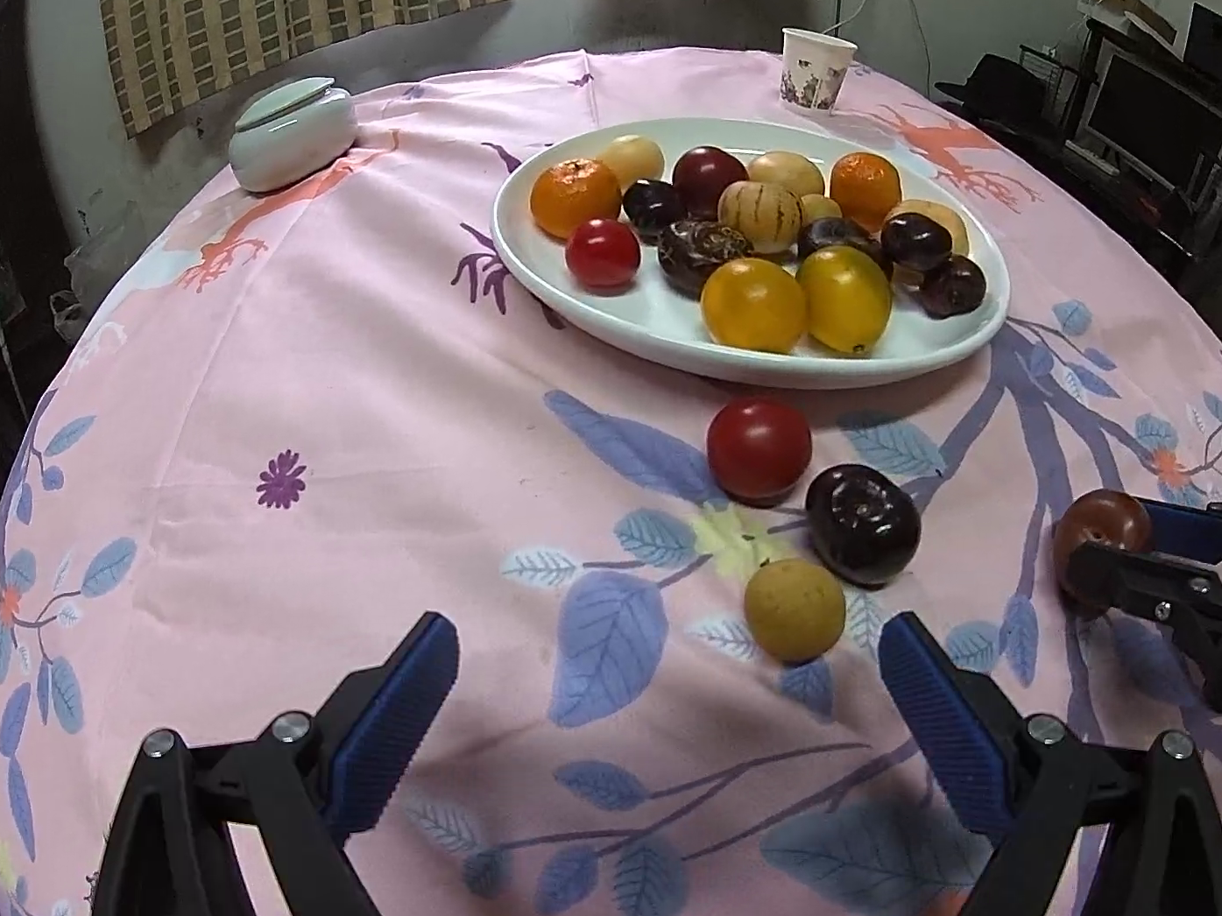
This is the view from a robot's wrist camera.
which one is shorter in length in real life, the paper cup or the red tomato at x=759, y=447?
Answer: the red tomato
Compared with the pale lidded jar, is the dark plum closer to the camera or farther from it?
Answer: closer
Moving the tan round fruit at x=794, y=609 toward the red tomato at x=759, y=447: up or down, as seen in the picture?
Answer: up
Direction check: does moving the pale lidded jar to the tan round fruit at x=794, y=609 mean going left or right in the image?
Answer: right
